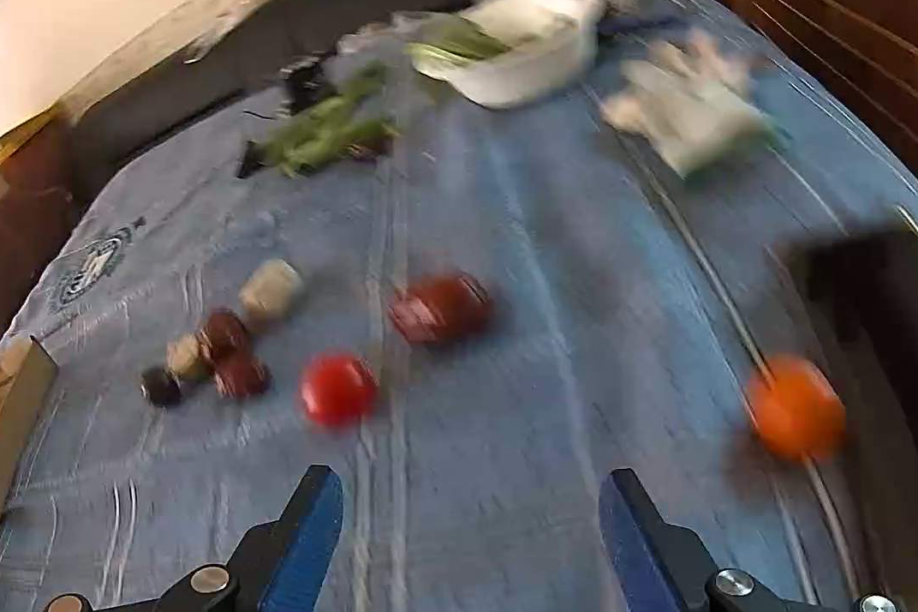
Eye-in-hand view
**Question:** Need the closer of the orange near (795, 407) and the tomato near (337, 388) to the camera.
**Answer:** orange

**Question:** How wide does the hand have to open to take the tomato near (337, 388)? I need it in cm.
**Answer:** 3

